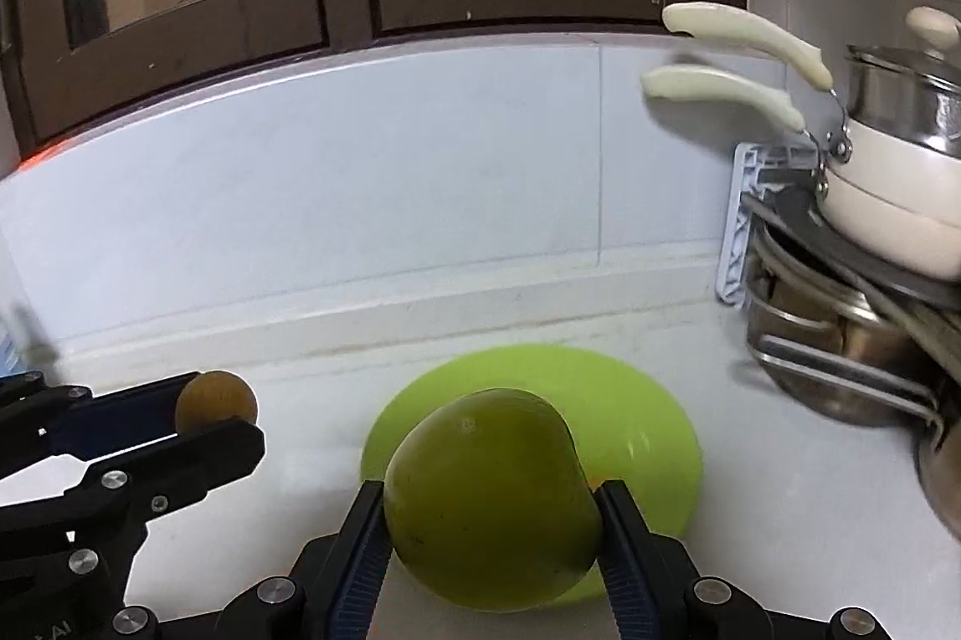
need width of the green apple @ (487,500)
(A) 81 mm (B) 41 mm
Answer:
(B)
